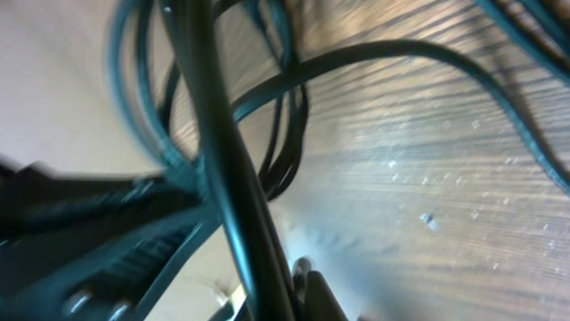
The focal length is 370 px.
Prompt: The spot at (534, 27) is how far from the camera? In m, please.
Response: about 0.103 meters

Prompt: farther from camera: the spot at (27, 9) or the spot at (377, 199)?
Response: the spot at (27, 9)

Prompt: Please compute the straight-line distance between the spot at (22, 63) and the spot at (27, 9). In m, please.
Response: about 0.100 meters

